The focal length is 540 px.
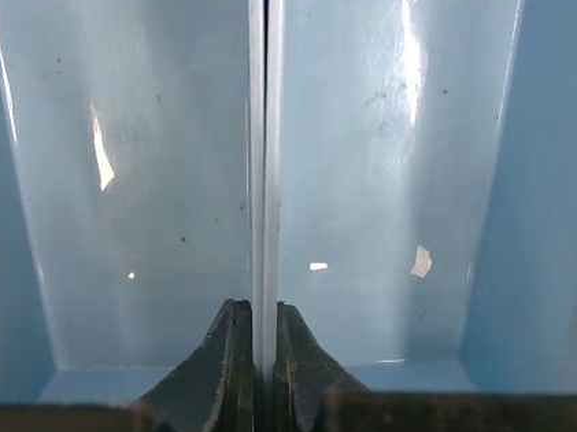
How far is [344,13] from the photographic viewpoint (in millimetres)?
151

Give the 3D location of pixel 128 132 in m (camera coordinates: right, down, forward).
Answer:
(-0.047, -0.024, 0.159)

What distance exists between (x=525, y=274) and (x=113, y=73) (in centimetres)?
12.9

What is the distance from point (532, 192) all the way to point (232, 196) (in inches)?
3.35

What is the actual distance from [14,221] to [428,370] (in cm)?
14.4

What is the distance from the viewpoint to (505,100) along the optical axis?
15.8 cm

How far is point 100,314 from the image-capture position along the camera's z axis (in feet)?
0.58

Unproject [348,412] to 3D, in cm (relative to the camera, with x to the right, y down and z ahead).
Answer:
(0.4, 1.3, 3.5)

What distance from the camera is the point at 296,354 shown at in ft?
0.34

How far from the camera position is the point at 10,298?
160mm

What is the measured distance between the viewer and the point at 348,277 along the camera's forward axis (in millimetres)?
176

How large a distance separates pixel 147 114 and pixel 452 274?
10.8 cm

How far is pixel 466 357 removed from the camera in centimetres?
18.1

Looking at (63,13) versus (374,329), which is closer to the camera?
(63,13)

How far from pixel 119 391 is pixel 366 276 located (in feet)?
0.30

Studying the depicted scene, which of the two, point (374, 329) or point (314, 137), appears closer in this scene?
point (314, 137)

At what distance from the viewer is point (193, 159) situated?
0.16 metres

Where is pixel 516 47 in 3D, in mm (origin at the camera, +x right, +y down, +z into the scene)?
(63, -46, 153)

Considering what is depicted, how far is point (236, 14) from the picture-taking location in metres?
0.15

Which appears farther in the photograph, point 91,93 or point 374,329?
point 374,329
